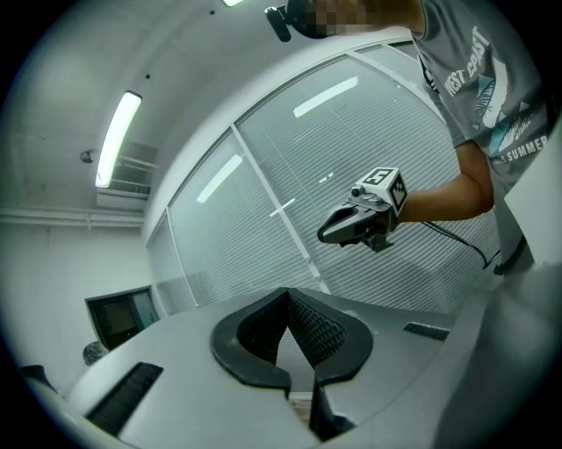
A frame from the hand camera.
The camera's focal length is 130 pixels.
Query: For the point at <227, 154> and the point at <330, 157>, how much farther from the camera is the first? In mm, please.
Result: 306 mm.
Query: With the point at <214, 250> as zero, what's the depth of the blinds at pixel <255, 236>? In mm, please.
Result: -149 mm.
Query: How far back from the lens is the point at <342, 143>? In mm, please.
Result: 676 mm.
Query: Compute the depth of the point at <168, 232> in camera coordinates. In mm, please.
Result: 1376 mm.
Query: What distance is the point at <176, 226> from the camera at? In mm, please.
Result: 1282 mm.
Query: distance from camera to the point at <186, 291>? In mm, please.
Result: 1208 mm.
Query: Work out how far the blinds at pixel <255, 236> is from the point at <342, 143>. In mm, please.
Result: 801 mm.
